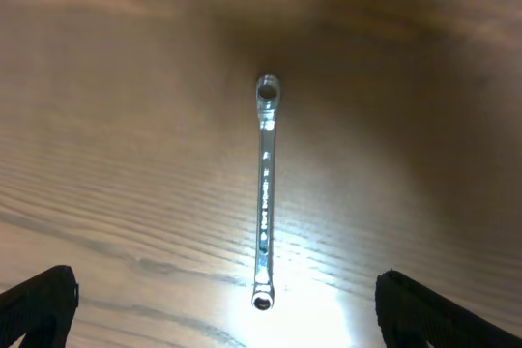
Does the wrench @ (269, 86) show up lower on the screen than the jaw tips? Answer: No.
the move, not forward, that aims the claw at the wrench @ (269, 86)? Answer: Right by 3.0 centimeters, up by 3.1 centimeters.
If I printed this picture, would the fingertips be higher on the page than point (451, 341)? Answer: Yes.
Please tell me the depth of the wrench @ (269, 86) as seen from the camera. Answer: 21.8 centimeters.
